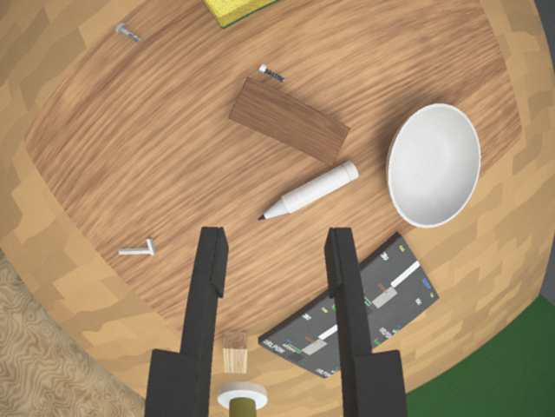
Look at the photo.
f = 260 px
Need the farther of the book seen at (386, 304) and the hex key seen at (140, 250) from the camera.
My answer is the book.
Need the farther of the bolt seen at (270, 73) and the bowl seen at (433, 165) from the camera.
My answer is the bowl.
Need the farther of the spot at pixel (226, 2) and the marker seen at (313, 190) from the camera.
My answer is the marker seen at (313, 190).
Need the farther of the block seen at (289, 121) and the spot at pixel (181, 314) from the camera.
My answer is the spot at pixel (181, 314).
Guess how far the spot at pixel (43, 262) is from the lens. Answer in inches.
Around 10.0 inches.
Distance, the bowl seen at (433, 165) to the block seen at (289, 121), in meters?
Around 0.178 meters.
